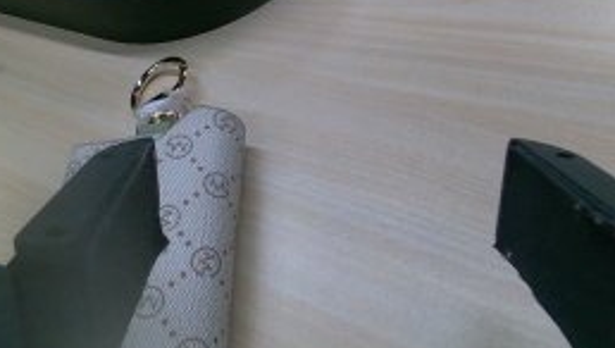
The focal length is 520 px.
1. As seen in the photo, which lies farther from the camera: the pouch at pixel (196, 246) or the point at (182, 94)?
[A] the pouch at pixel (196, 246)
[B] the point at (182, 94)
[B]
2. the point at (363, 115) vs the point at (287, 318), which is further away
[A] the point at (363, 115)
[B] the point at (287, 318)
[A]
3. Distance between the tray at pixel (172, 1) and the pouch at pixel (196, 246) please
[A] 11.1 centimeters
[B] 6.3 centimeters
[A]
4. Tell which is farther away: the point at (25, 299) or the point at (237, 41).
[A] the point at (25, 299)
[B] the point at (237, 41)
[B]
5. Give the depth of the tray at pixel (172, 1) relative to the camera.
[A] 20.4 centimeters
[B] 34.2 centimeters
[A]
6. closer to camera: the point at (46, 27) or the point at (527, 253)?
[A] the point at (527, 253)
[B] the point at (46, 27)
[A]
